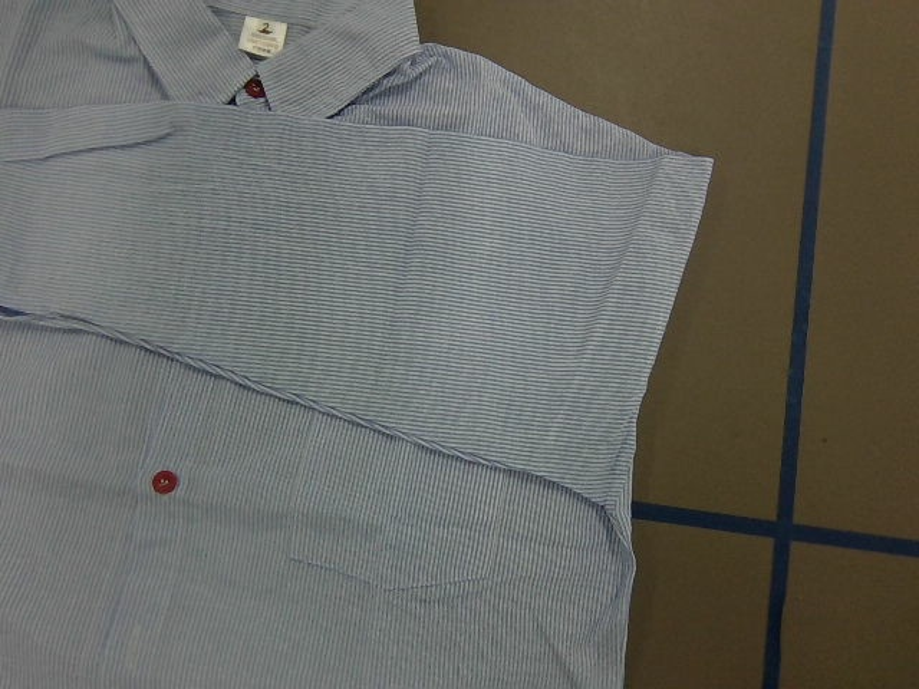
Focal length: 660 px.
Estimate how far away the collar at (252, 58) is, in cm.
39.7
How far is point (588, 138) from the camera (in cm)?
41.9
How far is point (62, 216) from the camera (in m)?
0.39
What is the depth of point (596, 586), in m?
0.38
